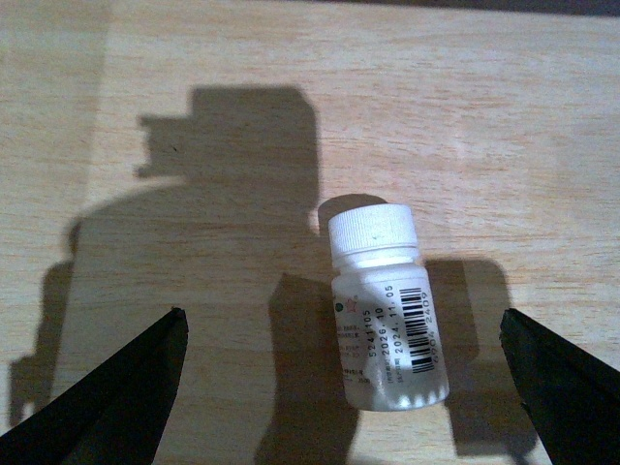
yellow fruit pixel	No yellow fruit visible.
the medicine bottle distance to camera	10.4 cm.
